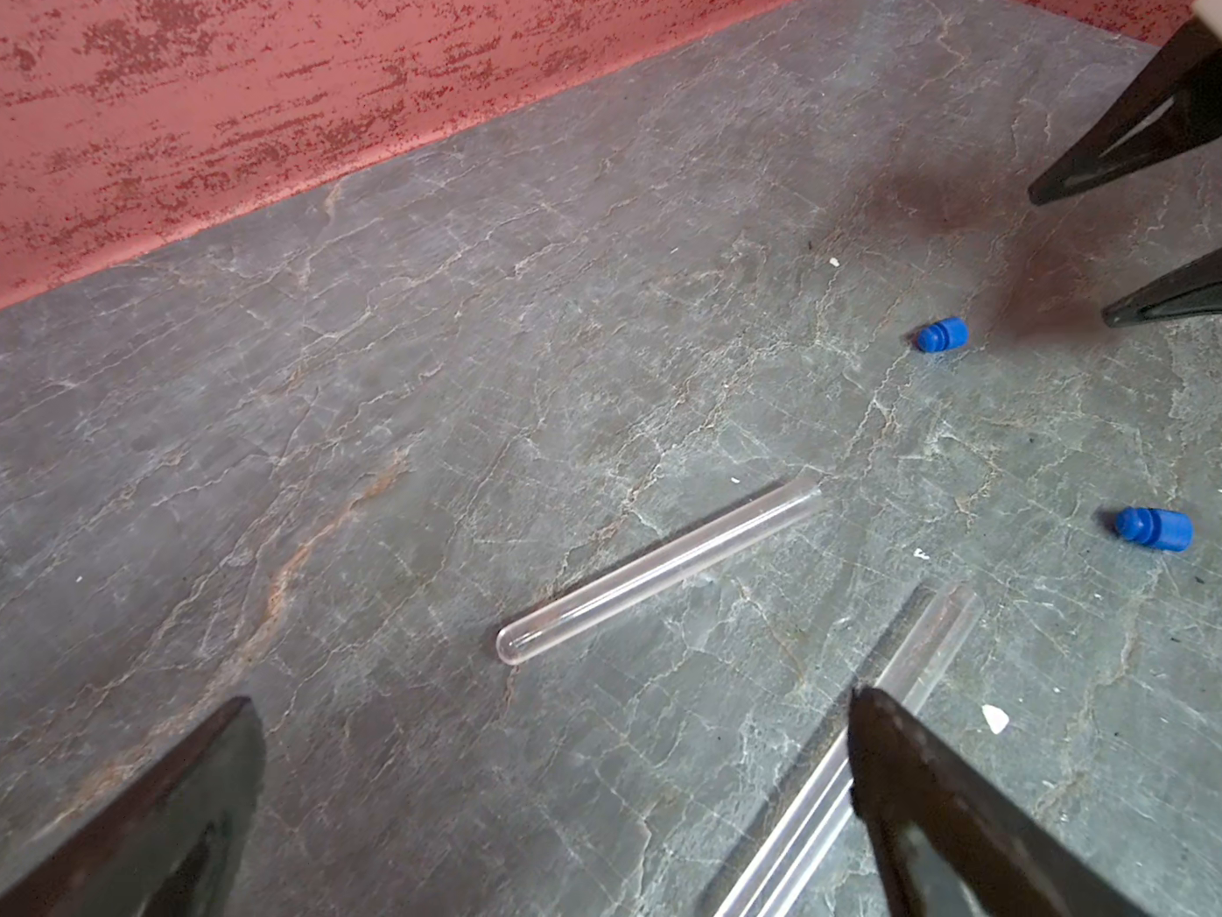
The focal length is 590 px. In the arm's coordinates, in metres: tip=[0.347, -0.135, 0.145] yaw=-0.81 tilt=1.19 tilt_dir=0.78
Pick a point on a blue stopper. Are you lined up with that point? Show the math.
Blue stopper: at (1159, 528)
Going straight down, the gripper lands at: (577, 837)
Gap right in the picture ≈ 0.245 m
Gap up in the picture ≈ 0.097 m
Picture right, in the arm's axes = (cos(yaw), sin(yaw)) = (cos(-0.81), sin(-0.81)) = (0.689, -0.724)
Picture up, in the arm's axes = (-sin(yaw), cos(yaw)) = (0.724, 0.689)
Move = gap right * picture right + gap up * picture up = 0.245 * (0.689, -0.724) + 0.097 * (0.724, 0.689) = (0.239, -0.111) m
New position = tip + move = (0.347, -0.135) + (0.239, -0.111) = (0.586, -0.246) m
Distance to move = sqrt(0.239^2 + (-0.111)^2) = 0.264 m
Lined up (within 0.02 m)? 0.264 >= 0.02, so no
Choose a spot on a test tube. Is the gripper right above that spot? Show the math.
Test tube: at (780, 506)
Going straight down, the gripper lands at: (577, 837)
Gap right in the picture ≈ 0.093 m
Gap up in the picture ≈ 0.112 m
Picture right, in the arm's axes = (cos(yaw), sin(yaw)) = (cos(-0.81), sin(-0.81)) = (0.689, -0.724)
Picture up, in the arm's axes = (-sin(yaw), cos(yaw)) = (0.724, 0.689)
Move = gap right * picture right + gap up * picture up = 0.093 * (0.689, -0.724) + 0.112 * (0.724, 0.689) = (0.145, 0.010) m
New position = tip + move = (0.347, -0.135) + (0.145, 0.010) = (0.492, -0.125) m
Distance to move = sqrt(0.145^2 + 0.010^2) = 0.145 m
Lined up (within 0.02 m)? 0.145 >= 0.02, so no
